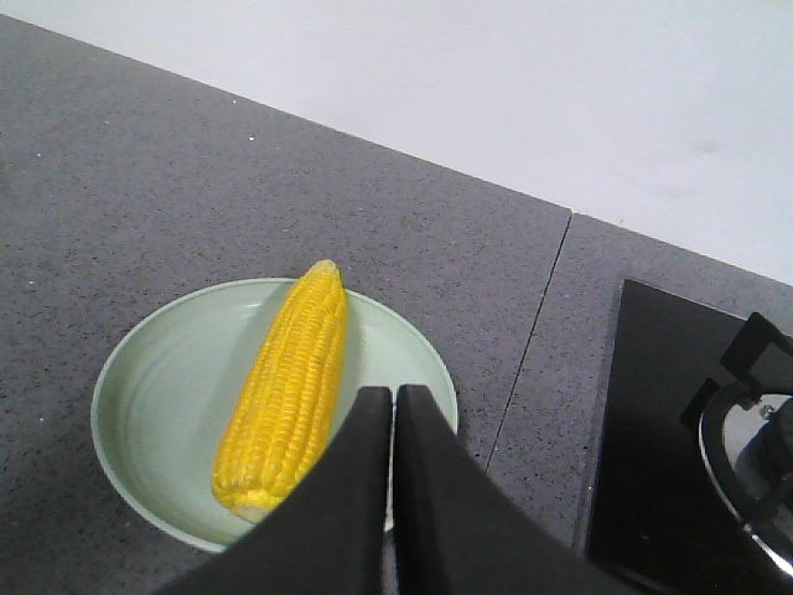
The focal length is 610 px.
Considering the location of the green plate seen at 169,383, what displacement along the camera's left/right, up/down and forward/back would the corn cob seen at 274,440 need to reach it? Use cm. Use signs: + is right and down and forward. -7.3, -1.6, +6.4
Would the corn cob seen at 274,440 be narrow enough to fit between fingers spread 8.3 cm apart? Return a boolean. true
